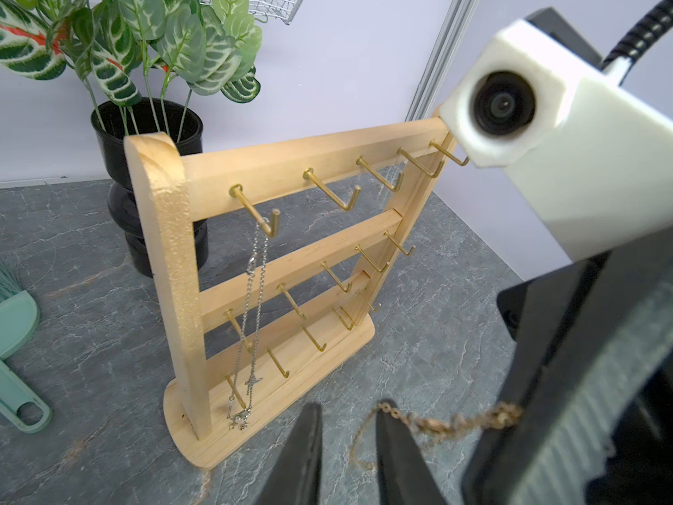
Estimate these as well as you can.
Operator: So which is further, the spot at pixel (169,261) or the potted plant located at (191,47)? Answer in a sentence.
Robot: Of the spot at pixel (169,261) and the potted plant located at (191,47), the one farther from the camera is the potted plant located at (191,47).
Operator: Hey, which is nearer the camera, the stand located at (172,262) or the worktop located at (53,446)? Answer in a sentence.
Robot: Comparing the stand located at (172,262) with the worktop located at (53,446), the nearer to the camera is the stand.
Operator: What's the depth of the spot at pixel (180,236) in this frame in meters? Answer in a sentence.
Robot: As far as I can tell, the spot at pixel (180,236) is 0.122 m from the camera.
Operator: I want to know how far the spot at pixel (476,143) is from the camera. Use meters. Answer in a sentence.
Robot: From the viewpoint of this photo, the spot at pixel (476,143) is 0.102 m away.
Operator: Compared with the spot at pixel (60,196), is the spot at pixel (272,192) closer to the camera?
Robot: Yes
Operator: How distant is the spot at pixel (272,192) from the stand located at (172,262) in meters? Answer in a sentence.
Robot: The estimated distance from the spot at pixel (272,192) to the stand located at (172,262) is 0.054 m.
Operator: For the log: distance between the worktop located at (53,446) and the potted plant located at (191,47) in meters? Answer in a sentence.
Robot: The worktop located at (53,446) and the potted plant located at (191,47) are 0.347 m apart.
